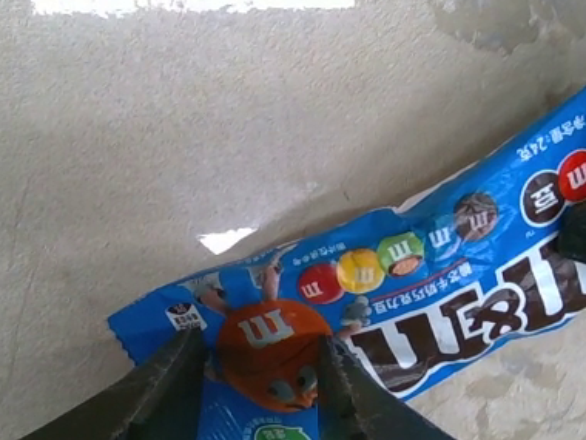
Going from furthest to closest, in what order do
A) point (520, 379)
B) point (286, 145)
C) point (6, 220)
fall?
1. point (520, 379)
2. point (286, 145)
3. point (6, 220)

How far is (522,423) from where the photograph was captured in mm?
204

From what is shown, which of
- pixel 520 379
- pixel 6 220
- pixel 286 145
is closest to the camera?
pixel 6 220

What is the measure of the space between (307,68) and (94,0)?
0.051 m

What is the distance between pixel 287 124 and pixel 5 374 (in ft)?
0.290

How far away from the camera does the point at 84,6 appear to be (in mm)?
128

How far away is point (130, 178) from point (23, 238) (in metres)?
0.027

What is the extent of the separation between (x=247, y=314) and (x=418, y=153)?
66 mm

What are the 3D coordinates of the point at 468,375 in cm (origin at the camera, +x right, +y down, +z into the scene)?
(5.6, 5.0, 19.0)

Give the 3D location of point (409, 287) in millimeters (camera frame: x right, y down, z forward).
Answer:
(28, 16, 142)

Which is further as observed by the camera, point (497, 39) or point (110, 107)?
point (497, 39)

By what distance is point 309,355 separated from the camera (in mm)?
146

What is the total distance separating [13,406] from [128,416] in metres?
0.063

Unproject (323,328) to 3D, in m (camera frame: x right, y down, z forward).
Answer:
(0.007, 0.026, 0.143)

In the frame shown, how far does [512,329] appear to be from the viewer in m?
0.152

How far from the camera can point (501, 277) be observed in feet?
0.477

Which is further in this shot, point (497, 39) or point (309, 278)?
point (497, 39)

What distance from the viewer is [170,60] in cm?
13.7

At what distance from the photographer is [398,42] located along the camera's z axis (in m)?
0.159

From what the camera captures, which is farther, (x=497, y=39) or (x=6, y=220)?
(x=497, y=39)

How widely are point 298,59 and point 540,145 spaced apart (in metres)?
0.061

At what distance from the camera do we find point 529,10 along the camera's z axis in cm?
17.4

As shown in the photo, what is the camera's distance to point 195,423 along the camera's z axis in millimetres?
132
